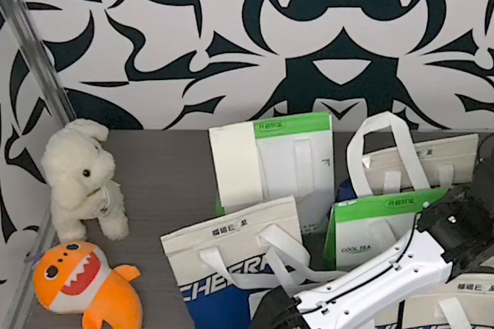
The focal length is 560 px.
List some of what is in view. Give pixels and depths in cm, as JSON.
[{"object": "white receipt on back bag", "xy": [234, 147], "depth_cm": 90.1}, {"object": "orange plush monster toy", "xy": [70, 277], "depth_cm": 90.4}, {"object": "white plush rabbit toy", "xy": [77, 168], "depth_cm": 92.5}]
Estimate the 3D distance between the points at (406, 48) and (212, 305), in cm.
65.5
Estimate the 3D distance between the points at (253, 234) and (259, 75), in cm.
47.7
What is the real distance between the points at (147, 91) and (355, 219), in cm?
64.2
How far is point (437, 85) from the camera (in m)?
1.199
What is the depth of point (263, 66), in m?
1.160
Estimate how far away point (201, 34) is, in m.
1.103
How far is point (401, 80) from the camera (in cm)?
119.2
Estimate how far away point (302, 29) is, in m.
1.098
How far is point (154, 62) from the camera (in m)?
1.151
